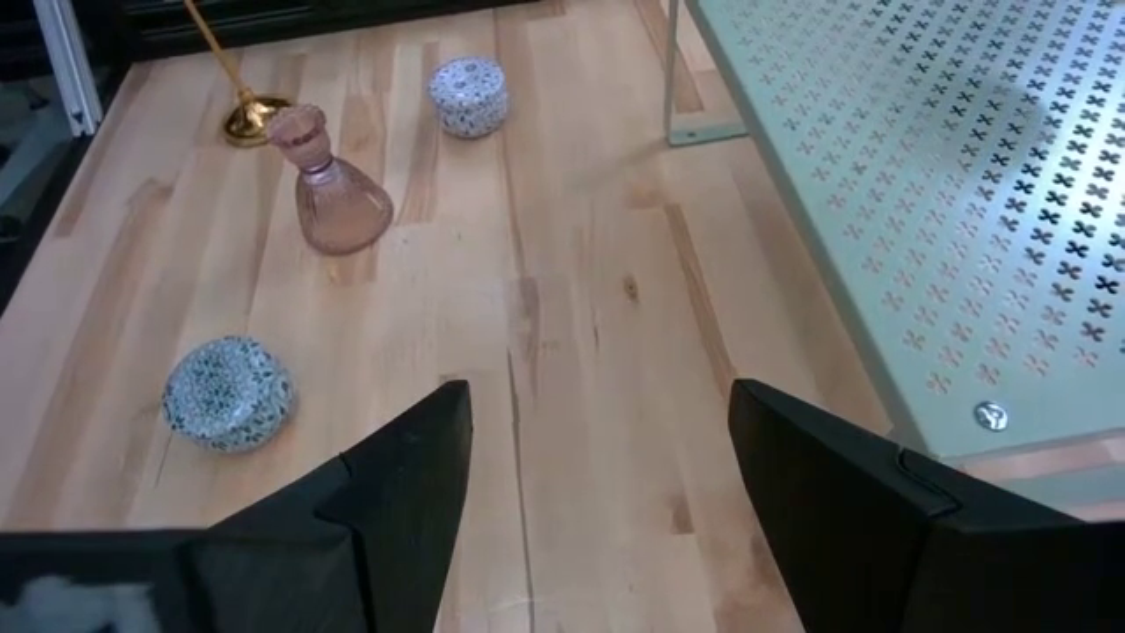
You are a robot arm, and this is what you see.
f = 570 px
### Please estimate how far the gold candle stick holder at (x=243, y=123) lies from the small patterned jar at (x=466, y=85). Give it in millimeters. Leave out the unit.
215

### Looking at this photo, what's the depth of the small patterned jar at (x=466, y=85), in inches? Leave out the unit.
17.4

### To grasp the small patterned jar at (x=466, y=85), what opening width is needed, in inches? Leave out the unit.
2.2

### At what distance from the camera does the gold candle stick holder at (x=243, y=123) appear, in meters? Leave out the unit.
0.499

